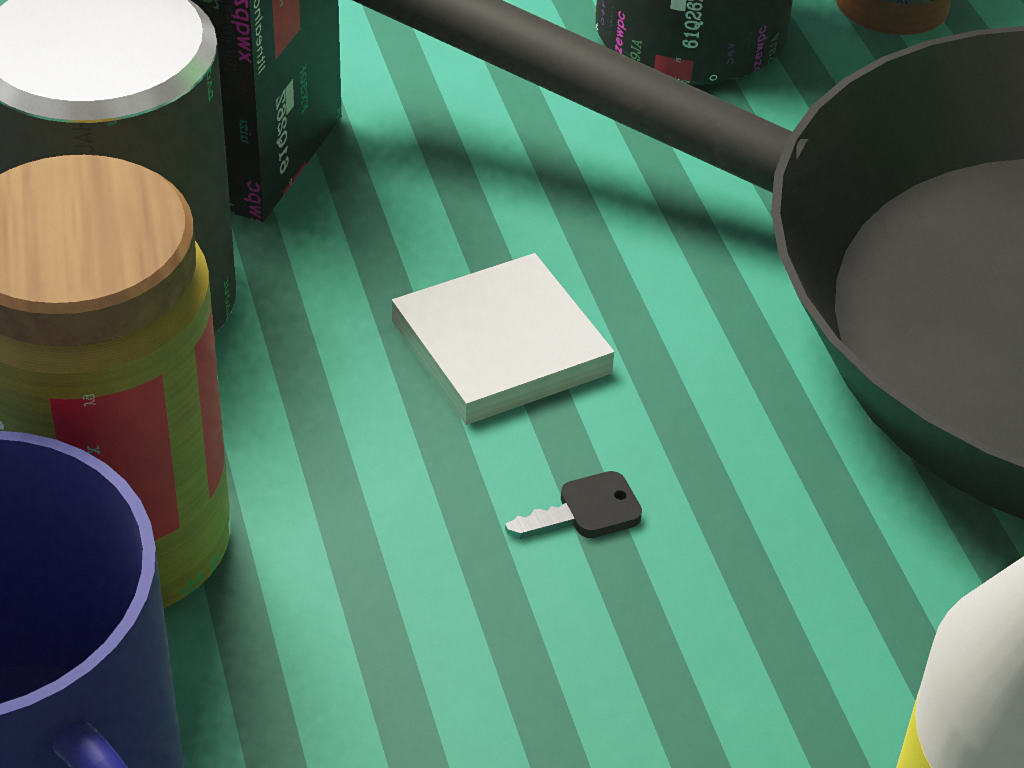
Question: what depth is the tile @ (x=501, y=338) at
Answer: 67.8 centimetres.

Question: what depth is the jar @ (x=117, y=344) at
Answer: 52.6 centimetres.

Question: what depth is the key @ (x=585, y=509) at
Answer: 63.4 centimetres.

Question: what depth is the spot at pixel (x=948, y=730) at
Answer: 42.8 centimetres.

Question: what depth is the spot at pixel (x=928, y=290) at
Answer: 71.2 centimetres.

Question: what depth is the spot at pixel (x=828, y=453) at
Answer: 66.0 centimetres.

Question: distance the jar @ (x=117, y=344) and the tile @ (x=501, y=338)
Answer: 18.1 centimetres.

Question: what is distance of the spot at pixel (x=569, y=377) to the camera
Answer: 67.3 centimetres.

